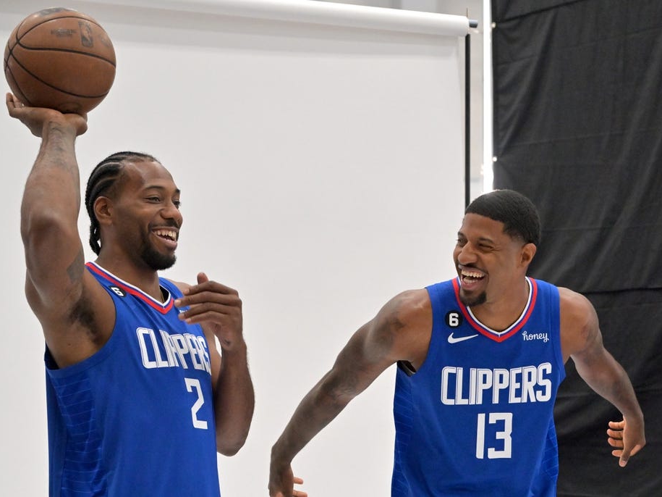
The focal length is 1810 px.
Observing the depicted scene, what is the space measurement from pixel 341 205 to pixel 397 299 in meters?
3.89

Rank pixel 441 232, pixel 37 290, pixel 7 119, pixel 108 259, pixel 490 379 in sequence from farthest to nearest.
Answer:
pixel 441 232 → pixel 7 119 → pixel 490 379 → pixel 108 259 → pixel 37 290

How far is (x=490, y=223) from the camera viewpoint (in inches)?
254

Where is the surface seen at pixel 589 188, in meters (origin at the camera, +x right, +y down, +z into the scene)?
(1.50, -0.35, 10.50)

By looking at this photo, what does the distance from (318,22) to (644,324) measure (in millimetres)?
2498

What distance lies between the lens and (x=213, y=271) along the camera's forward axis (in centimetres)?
971

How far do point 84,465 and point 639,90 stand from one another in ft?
20.2

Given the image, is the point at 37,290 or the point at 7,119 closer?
the point at 37,290

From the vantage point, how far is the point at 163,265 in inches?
206

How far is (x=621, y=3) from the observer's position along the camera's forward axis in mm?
10338

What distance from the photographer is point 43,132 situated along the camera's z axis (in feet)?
14.7

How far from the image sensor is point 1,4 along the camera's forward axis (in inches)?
356

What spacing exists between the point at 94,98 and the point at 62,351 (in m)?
0.72

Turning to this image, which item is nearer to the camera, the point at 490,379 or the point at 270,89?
the point at 490,379

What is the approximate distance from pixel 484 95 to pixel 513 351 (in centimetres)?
594

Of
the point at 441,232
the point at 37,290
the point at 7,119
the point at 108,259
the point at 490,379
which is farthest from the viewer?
the point at 441,232

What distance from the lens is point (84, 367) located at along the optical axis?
4553mm

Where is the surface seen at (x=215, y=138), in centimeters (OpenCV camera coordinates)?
(-62, -60, 982)

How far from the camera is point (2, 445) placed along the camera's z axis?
874 cm

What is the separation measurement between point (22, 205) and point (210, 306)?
2.69 ft

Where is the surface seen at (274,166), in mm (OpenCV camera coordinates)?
(-315, -454, 10095)

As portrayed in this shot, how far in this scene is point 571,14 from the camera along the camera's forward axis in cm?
1074

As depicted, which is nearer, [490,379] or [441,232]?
[490,379]
